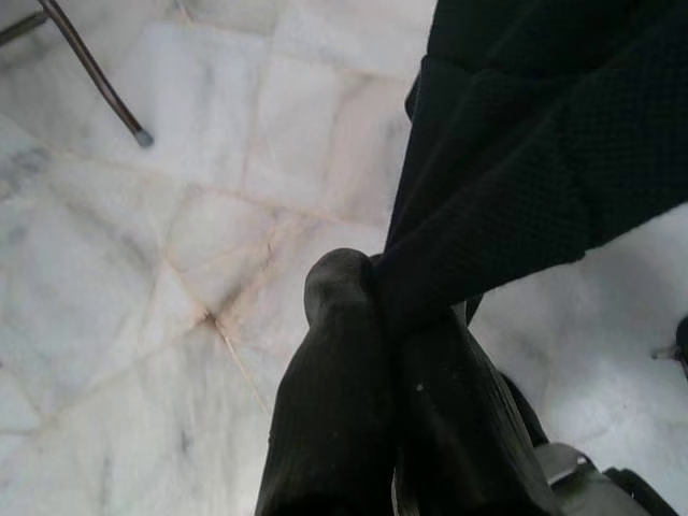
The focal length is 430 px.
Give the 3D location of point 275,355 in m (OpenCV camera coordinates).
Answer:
(-0.112, 0.150, 0.689)

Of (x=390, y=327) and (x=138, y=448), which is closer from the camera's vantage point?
(x=390, y=327)

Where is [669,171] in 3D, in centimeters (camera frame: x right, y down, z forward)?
(5.8, -1.6, 7.8)

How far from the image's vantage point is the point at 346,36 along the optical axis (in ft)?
2.37

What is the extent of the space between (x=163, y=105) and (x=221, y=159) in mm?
167

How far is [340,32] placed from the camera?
726mm

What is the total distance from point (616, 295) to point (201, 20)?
83.1cm

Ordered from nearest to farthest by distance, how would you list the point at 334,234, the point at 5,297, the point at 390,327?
the point at 390,327 → the point at 334,234 → the point at 5,297

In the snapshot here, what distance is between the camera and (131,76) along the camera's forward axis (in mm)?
809

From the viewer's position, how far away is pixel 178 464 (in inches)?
27.73

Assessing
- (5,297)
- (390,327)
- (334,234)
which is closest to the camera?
(390,327)

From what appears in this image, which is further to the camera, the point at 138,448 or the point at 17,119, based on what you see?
the point at 17,119

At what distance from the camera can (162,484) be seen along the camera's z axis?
2.328ft

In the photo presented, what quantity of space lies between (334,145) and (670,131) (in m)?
0.66

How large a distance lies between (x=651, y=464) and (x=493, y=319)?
274 millimetres

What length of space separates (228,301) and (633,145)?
68.6 centimetres

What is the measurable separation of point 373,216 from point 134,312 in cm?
44.4

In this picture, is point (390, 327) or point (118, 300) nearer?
point (390, 327)

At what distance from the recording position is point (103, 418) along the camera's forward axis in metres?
0.74

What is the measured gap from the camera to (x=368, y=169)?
691mm

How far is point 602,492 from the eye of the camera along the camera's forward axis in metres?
0.29

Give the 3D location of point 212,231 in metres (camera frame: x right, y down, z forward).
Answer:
(-0.227, -0.049, 0.731)

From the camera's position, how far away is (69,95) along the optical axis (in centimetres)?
83.3
